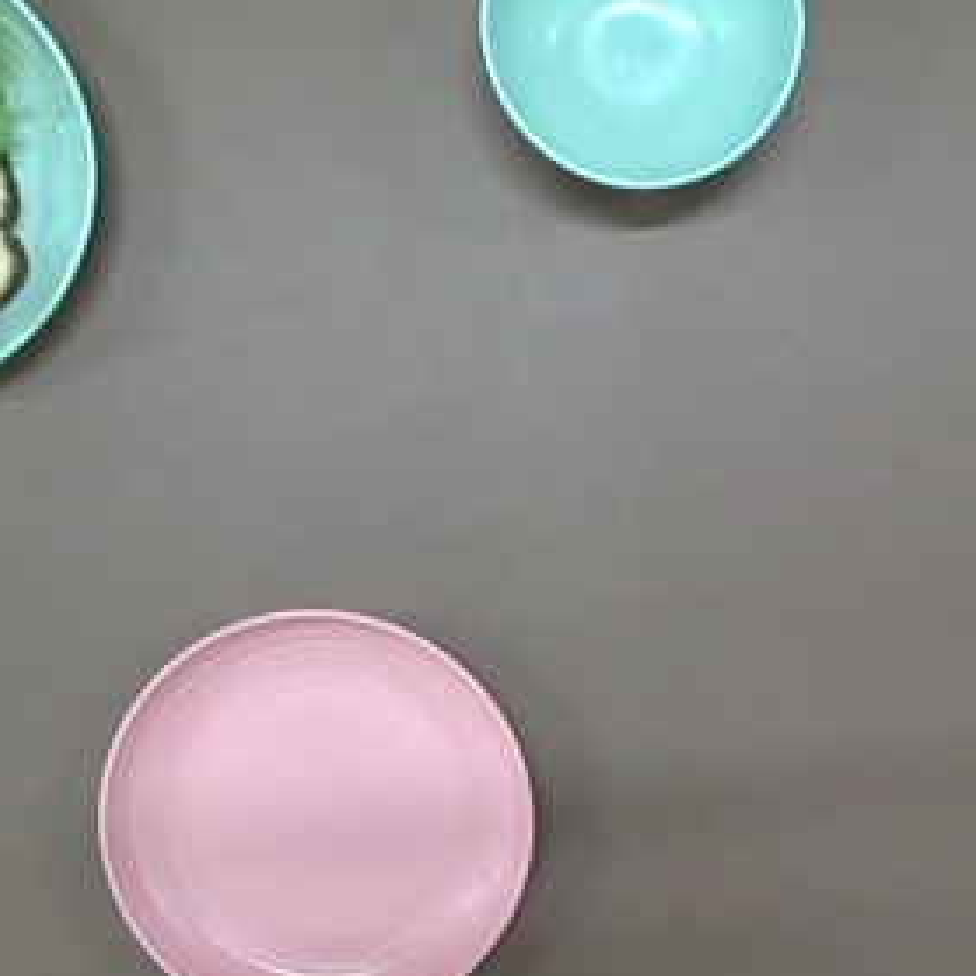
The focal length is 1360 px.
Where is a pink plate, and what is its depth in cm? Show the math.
Location: (320, 799)
Opposite edges: (103, 822), (533, 822)
Span in pixels = 533 - 103 = 430 px
Physical span ≈ 19.7 cm
Depth = focal length * physical span / span in pixels = 1360 * 19.7 / 430 = 62.3 cm
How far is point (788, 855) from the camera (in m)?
0.650
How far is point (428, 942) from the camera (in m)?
0.636
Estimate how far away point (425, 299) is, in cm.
61.6
